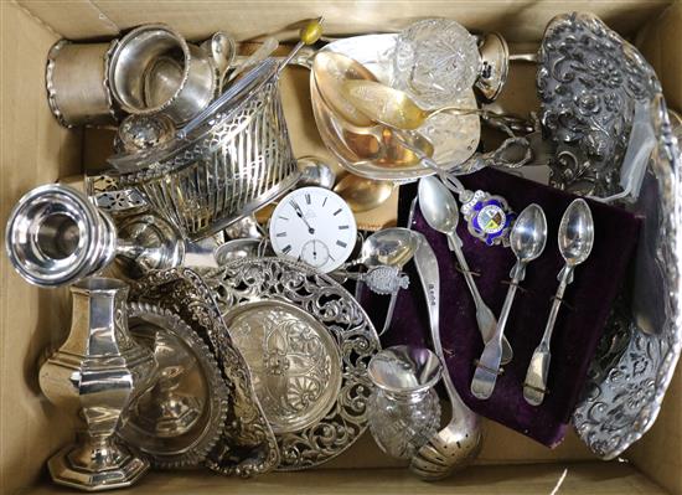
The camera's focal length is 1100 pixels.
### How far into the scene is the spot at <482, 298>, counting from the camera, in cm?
61.6 cm

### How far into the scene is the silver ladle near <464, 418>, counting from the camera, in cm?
61.2 cm

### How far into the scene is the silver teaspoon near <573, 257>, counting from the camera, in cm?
57.8 cm

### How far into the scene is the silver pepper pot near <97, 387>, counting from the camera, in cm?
56.2 cm

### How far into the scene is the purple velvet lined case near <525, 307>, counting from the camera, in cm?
60.0 cm

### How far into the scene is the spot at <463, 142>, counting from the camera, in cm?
64.4 cm

